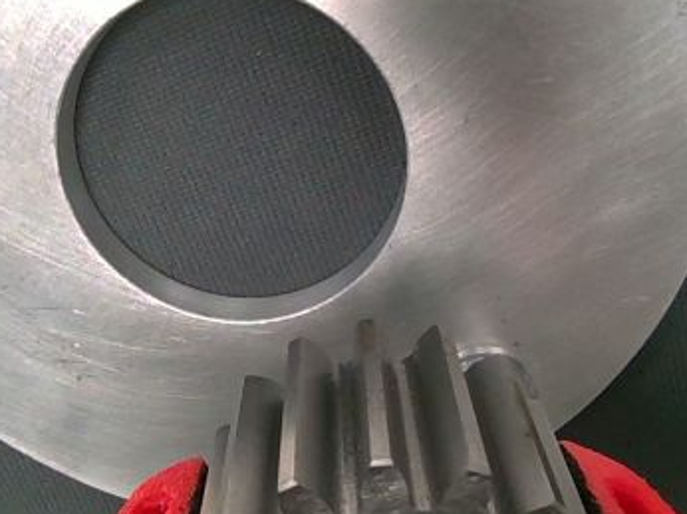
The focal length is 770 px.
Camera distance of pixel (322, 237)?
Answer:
11.9 centimetres.
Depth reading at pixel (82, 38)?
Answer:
10.2 centimetres.
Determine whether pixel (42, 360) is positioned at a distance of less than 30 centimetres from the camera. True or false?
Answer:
True.
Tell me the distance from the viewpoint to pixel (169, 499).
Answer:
8.1 centimetres.
